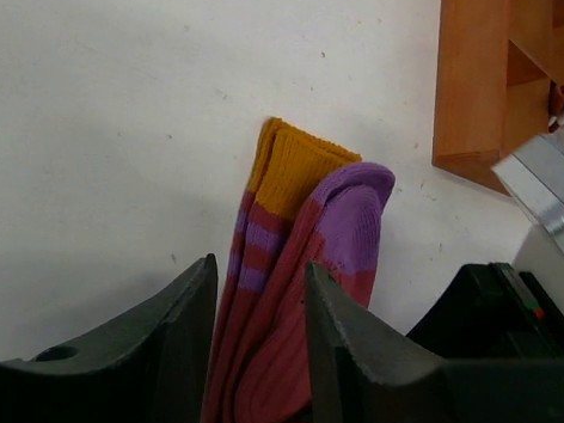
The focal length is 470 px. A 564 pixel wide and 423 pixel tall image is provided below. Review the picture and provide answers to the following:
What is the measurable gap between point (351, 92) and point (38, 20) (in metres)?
0.173

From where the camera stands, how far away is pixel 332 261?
22.8cm

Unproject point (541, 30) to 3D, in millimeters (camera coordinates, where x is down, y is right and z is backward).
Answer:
(-149, 213, -383)

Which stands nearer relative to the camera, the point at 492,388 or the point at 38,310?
the point at 492,388

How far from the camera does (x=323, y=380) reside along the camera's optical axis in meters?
0.094

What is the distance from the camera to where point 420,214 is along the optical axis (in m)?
0.329

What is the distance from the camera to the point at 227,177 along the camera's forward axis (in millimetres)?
216

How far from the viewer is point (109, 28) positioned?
17.9 cm

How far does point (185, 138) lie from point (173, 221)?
0.119 ft

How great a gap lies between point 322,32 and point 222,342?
0.573 feet

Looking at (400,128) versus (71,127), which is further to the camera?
(400,128)

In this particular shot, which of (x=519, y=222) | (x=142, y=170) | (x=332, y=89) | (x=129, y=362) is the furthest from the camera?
(x=519, y=222)

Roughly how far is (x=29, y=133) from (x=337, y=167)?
151 mm

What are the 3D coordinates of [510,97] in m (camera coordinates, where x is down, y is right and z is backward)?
(-0.095, 0.190, -0.388)

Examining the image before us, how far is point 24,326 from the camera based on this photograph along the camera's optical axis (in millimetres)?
157

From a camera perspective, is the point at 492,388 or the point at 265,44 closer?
the point at 492,388

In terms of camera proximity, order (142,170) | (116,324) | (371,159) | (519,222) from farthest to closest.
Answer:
(519,222) > (371,159) > (142,170) > (116,324)

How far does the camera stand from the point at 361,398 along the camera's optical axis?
52mm

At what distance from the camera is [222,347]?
0.664 ft

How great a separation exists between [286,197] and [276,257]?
30mm

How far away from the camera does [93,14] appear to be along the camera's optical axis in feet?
0.574

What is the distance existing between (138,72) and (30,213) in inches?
2.72

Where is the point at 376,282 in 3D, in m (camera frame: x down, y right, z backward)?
(0.045, 0.060, -0.294)
